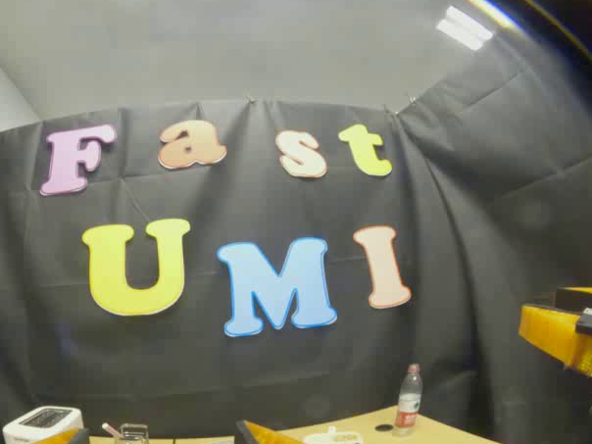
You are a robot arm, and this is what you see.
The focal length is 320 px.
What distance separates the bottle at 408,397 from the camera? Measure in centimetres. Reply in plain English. The distance between the camera and the bottle at 408,397 comes out to 69.9 cm.
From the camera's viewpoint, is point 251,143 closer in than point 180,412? no
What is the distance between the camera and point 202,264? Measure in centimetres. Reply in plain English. Looking through the camera, point 202,264 is about 94.7 cm away.
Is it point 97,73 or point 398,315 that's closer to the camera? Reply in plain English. In this photo, of point 97,73 and point 398,315, the one closer to the camera is point 398,315.
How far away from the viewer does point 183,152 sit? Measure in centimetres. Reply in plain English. Point 183,152 has a depth from the camera of 112.1 cm.
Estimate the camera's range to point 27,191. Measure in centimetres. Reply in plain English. Point 27,191 is at a depth of 86.5 cm.
